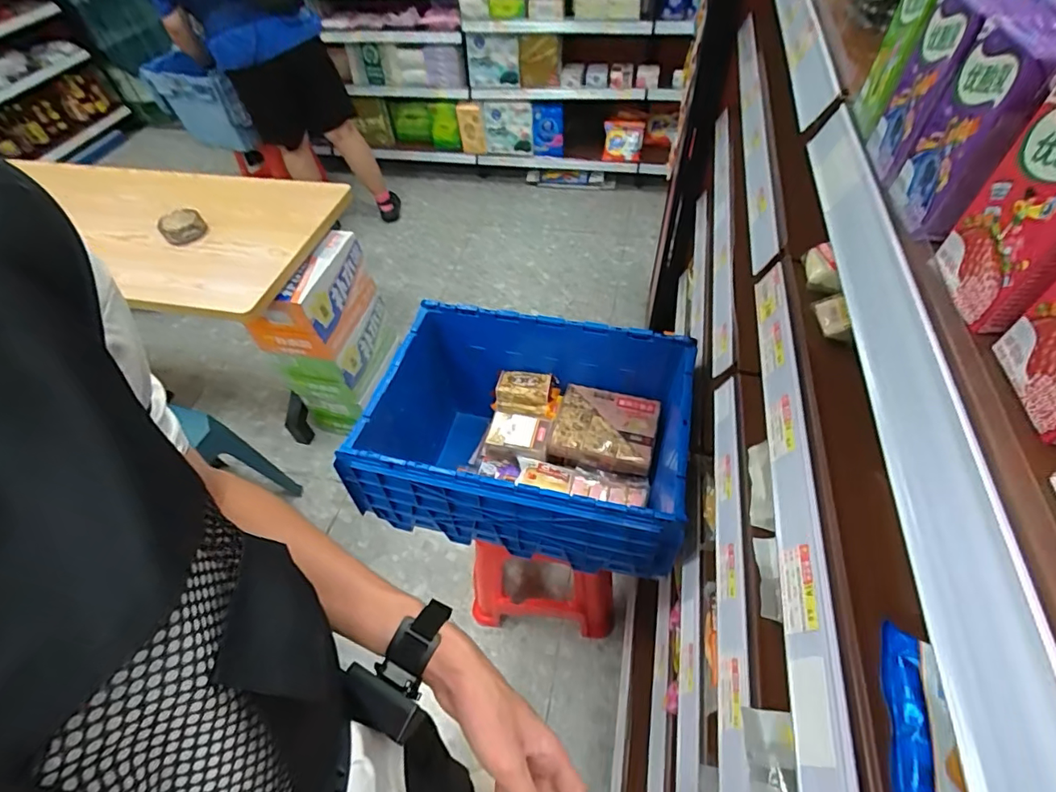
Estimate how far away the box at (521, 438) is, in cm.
112.1
